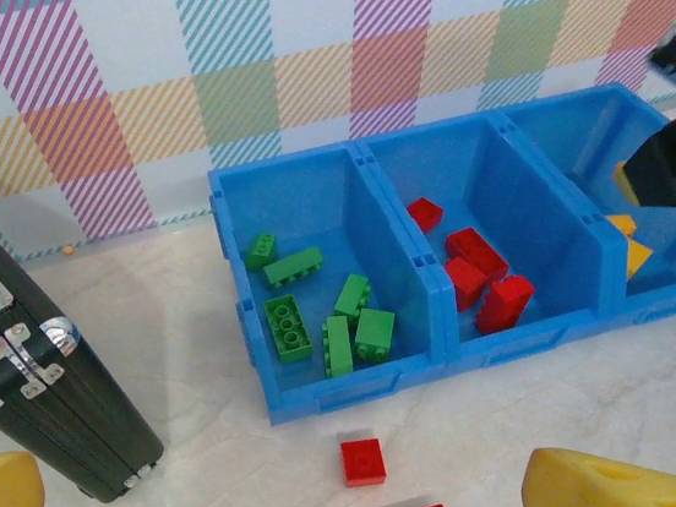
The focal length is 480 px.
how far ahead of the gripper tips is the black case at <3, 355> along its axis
13.7 centimeters.
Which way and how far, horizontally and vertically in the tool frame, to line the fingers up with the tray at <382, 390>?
Right 9.0 centimeters, then down 18.2 centimeters.
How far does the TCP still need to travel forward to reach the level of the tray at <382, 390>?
26.8 centimeters.
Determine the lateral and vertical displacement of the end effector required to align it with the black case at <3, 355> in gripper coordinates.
Left 14.0 centimeters, then down 6.2 centimeters.
